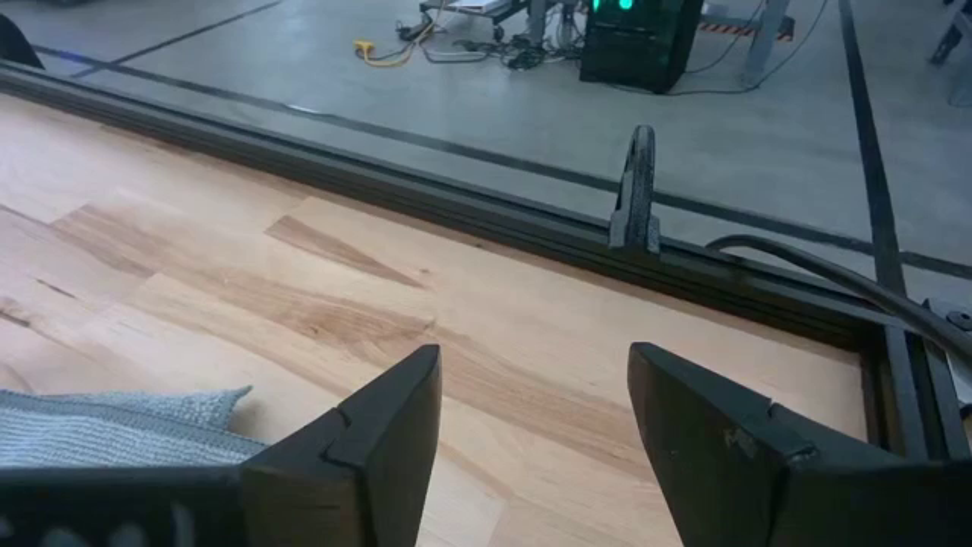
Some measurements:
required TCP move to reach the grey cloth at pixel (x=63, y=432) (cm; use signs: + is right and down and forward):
(-15.8, +5.5, +4.4)
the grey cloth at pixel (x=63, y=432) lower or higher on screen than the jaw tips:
lower
